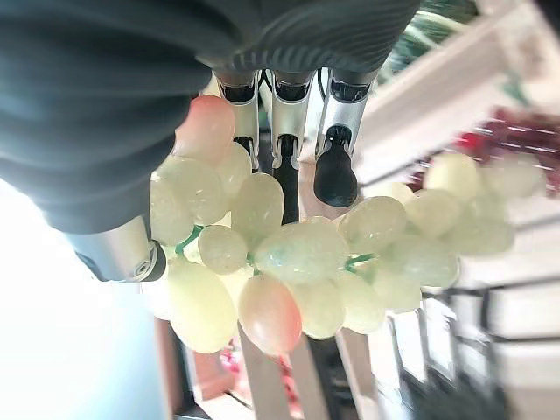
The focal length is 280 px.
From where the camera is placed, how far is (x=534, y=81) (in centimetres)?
33.5

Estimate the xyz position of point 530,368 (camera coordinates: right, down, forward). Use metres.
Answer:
(0.355, 0.190, 0.369)

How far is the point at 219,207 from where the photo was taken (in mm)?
104

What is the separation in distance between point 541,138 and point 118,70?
448 mm

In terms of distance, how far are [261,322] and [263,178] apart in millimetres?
55

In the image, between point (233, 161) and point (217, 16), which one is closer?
point (217, 16)

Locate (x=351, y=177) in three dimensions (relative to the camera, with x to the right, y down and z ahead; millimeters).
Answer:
(34, -19, 110)

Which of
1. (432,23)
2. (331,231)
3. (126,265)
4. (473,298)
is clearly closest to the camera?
(126,265)

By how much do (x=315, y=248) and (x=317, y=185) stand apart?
0.030 meters

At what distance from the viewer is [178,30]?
0.144 feet

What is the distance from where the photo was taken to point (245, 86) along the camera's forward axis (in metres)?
0.121

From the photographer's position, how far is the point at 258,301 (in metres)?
0.104

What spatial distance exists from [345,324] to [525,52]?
0.374 m

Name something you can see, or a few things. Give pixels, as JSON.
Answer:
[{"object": "green grapes", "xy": [297, 262]}]

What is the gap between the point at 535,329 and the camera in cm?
36.7

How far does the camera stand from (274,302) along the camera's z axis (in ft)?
0.341

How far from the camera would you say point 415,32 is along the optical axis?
354mm

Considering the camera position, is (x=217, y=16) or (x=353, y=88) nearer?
(x=217, y=16)
